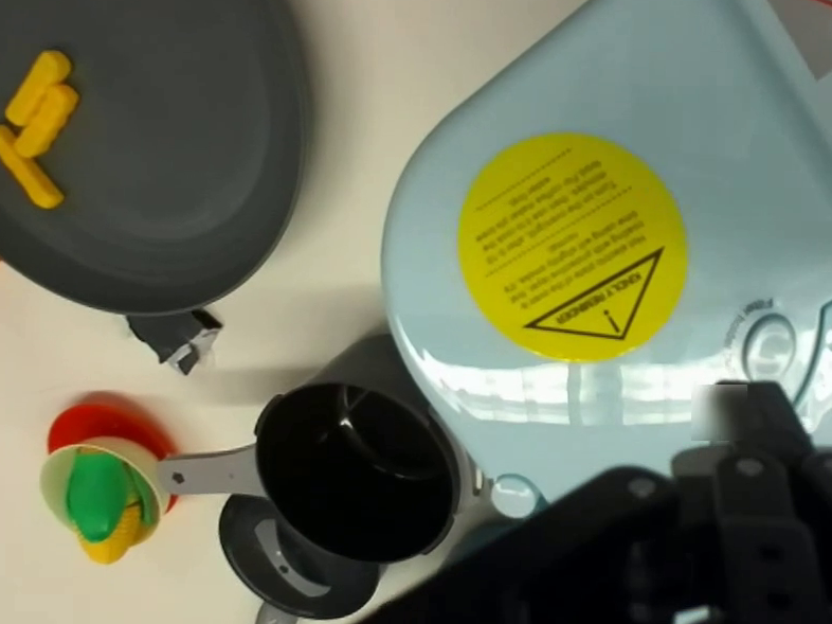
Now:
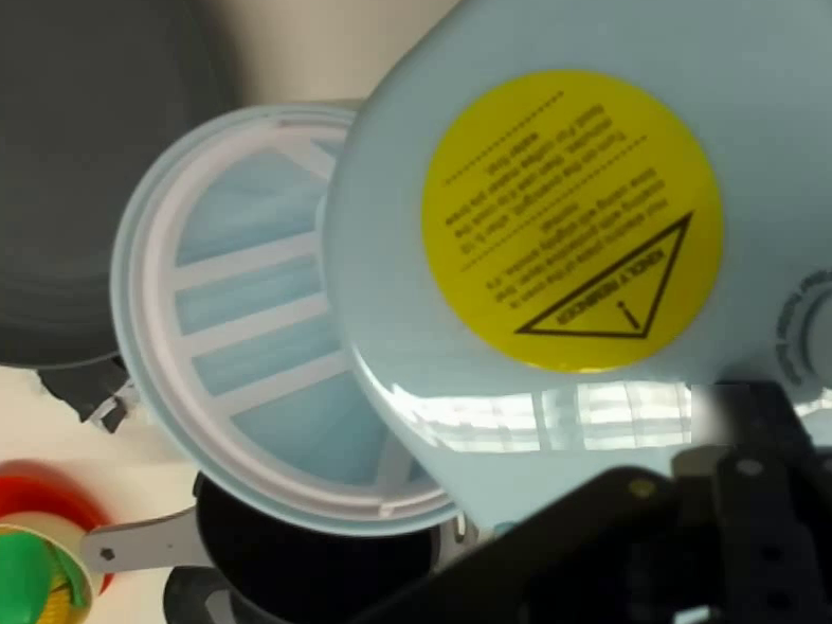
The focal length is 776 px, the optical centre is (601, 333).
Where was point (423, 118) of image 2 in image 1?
[465, 160]
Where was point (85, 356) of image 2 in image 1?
[168, 307]
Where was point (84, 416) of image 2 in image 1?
[162, 358]
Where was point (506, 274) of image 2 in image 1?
[519, 282]
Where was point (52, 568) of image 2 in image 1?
[128, 486]
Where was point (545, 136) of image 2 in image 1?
[555, 180]
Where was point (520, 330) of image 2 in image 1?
[527, 325]
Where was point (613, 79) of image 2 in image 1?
[609, 143]
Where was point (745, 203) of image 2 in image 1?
[704, 244]
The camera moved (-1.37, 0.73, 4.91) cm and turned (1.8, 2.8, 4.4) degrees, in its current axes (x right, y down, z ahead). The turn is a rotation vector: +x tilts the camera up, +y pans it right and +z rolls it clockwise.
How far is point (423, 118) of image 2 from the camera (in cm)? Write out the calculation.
Match in image 1: (465, 160)
Lens distortion: small
With the camera's turn undone = (465, 160) rotated by (-1.8, -2.8, -4.4) degrees = (415, 196)
Disparity in y = 196 − 118 = 78 px
Pixels from centre = 196 − 333 = -137 px
Depth = (focal length × move down − pixels from centre × move ahead) ÷ disparity = (776 × 0.73 − (-137) × 4.91) ÷ 78 = (566.48 − (-672.67)) ÷ 78 = 1239.15 ÷ 78 = 15.9 cm
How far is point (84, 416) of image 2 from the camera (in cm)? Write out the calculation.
Match in image 1: (162, 358)
Lens distortion: small
With the camera's turn undone = (162, 358) rotated by (-1.8, -2.8, -4.4) degrees = (114, 420)
Disparity in x = 114 − 84 = 30 px
Pixels from centre = 114 − 601 = -487 px
Depth = (focal length × move right − pixels from centre × move ahead) ÷ disparity = (776 × (-1.37) − (-487) × 4.91) ÷ 30 = (-1063.12 − (-2391.17)) ÷ 30 = 1328.05 ÷ 30 = 44.3 cm
